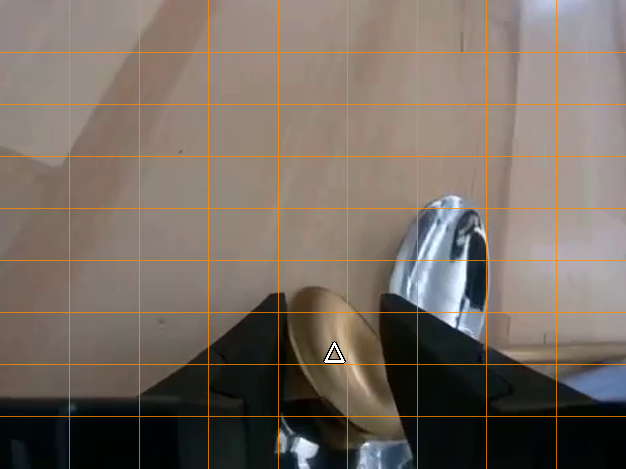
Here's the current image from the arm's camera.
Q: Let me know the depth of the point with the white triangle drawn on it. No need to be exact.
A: That's 9 centimeters.
